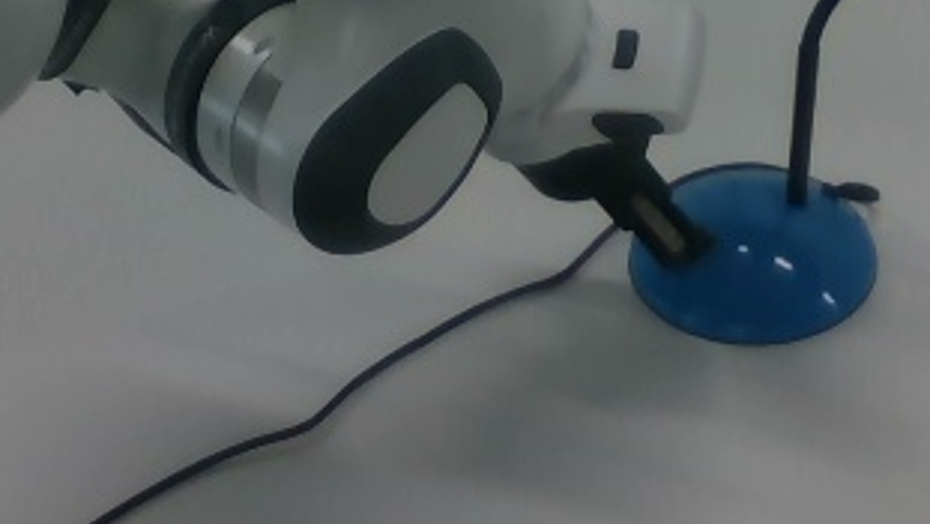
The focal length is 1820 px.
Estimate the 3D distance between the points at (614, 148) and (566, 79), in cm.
7.2
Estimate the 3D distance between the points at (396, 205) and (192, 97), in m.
0.107
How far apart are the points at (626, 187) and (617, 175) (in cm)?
1.2
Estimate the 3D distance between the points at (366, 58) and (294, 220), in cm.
7.7
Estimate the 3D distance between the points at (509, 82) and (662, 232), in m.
0.154
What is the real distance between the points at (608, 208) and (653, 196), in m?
0.032
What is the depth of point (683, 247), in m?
0.923
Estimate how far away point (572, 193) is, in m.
0.909
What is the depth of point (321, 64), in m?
0.767
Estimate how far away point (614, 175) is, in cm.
90.3
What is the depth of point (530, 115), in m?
0.843
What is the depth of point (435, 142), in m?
0.777
